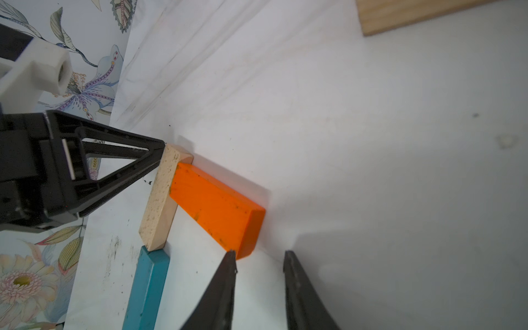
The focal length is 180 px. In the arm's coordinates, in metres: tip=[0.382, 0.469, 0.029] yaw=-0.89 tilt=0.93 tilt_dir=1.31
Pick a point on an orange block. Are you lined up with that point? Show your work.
Orange block: pixel (226, 213)
Spot straight below the gripper: (270, 259)
Error right in the image ≈ -0.019 m
Error up in the image ≈ 0.023 m
Image right, in the arm's axes = (cos(yaw), sin(yaw)) = (cos(-0.89), sin(-0.89)) = (0.629, -0.777)
Image up, in the arm's axes = (-sin(yaw), cos(yaw)) = (0.777, 0.629)
Move = error right * image right + error up * image up = -0.019 * (0.629, -0.777) + 0.023 * (0.777, 0.629) = (0.006, 0.029) m
New position = tip + move = (0.382, 0.469) + (0.006, 0.029) = (0.388, 0.498) m
Length of the move = sqrt(0.006^2 + 0.029^2) = 0.030 m
Lined up (within 0.02 m)? 0.030 >= 0.02, so no
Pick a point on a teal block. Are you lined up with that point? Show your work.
Teal block: pixel (153, 261)
Spot straight below the gripper: (270, 259)
Error right in the image ≈ -0.108 m
Error up in the image ≈ -0.016 m
Image right, in the arm's axes = (cos(yaw), sin(yaw)) = (cos(-0.89), sin(-0.89)) = (0.629, -0.777)
Image up, in the arm's axes = (-sin(yaw), cos(yaw)) = (0.777, 0.629)
Move = error right * image right + error up * image up = -0.108 * (0.629, -0.777) + (-0.016) * (0.777, 0.629) = (-0.080, 0.074) m
New position = tip + move = (0.382, 0.469) + (-0.080, 0.074) = (0.302, 0.543) m
Length of the move = sqrt((-0.080)^2 + 0.074^2) = 0.109 m
Lined up (within 0.02 m)? 0.109 >= 0.02, so no
